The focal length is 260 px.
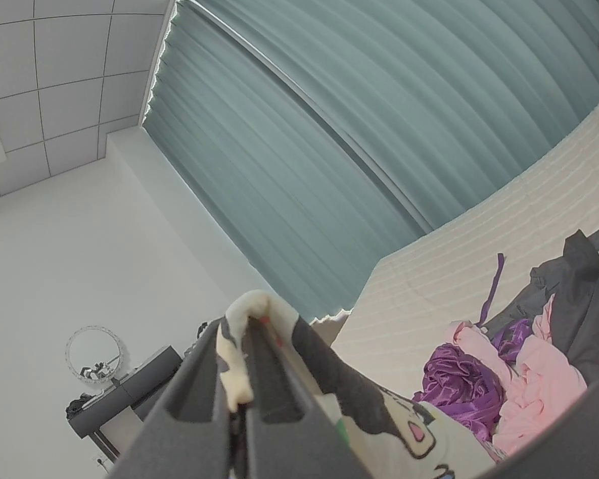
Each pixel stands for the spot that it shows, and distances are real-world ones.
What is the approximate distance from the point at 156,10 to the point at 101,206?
2.03m

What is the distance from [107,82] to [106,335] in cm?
231.4

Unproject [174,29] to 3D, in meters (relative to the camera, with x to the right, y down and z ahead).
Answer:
(-1.007, -1.810, 1.613)

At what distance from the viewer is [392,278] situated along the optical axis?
127.6 cm

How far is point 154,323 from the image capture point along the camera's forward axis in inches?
84.94

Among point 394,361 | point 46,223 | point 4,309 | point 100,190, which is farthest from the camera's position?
point 100,190

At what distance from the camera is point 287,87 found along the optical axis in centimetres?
151.9

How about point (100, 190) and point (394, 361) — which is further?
point (100, 190)

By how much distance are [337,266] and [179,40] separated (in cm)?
235.0

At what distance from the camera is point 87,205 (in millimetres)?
2103

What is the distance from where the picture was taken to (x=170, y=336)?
2.21 meters

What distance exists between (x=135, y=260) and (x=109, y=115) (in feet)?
5.08

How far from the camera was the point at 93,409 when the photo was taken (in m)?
1.36

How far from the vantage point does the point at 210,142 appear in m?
2.12

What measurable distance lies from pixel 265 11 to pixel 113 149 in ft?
7.06

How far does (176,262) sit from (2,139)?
80.06 inches

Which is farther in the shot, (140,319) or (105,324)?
(140,319)

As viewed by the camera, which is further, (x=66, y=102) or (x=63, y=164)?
(x=63, y=164)

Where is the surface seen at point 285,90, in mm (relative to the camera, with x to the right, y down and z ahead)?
(-53, -961, 1537)

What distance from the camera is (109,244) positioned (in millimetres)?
2136

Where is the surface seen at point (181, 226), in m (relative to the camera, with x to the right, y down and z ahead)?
(-1.126, -0.100, 2.358)

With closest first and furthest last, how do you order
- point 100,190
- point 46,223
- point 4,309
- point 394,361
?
point 394,361, point 4,309, point 46,223, point 100,190

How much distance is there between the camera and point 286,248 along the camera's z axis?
7.628 ft
